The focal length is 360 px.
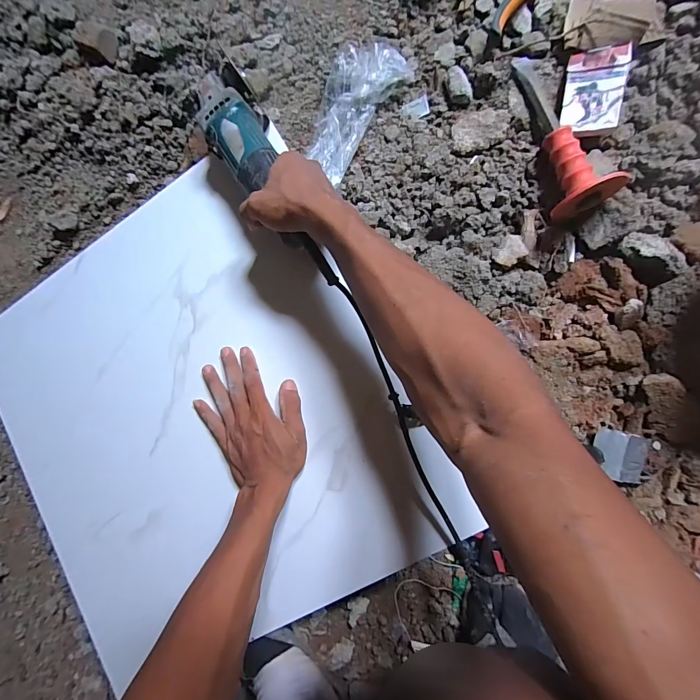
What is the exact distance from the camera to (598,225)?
0.44m

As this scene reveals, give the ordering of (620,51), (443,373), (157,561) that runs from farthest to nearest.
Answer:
(157,561) > (620,51) > (443,373)

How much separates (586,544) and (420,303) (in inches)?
6.94

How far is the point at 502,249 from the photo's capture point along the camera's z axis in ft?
1.50

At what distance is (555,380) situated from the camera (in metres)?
0.46

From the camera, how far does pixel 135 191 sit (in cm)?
53.7

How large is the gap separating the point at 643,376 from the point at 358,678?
22.04 inches

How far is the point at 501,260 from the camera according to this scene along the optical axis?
45.5 centimetres

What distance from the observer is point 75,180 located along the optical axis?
0.55 metres

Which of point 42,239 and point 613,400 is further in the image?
point 42,239

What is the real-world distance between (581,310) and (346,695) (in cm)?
61.3

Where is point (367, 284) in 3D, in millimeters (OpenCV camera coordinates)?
(15, -55, 303)

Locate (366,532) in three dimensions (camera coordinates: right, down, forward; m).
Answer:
(0.020, 0.225, 0.445)

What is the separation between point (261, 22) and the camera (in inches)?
20.13

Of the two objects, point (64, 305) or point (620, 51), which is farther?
point (64, 305)

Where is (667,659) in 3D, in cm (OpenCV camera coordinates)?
(12.3, 12.0, 13.9)

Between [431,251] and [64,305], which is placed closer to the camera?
[431,251]

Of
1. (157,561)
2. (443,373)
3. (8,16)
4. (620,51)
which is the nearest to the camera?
(443,373)

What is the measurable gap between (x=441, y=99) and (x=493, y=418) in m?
0.44

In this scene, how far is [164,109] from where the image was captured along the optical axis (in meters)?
0.51

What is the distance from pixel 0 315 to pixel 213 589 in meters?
0.56

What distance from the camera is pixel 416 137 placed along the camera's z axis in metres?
0.48

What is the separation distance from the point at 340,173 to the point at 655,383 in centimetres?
46.8
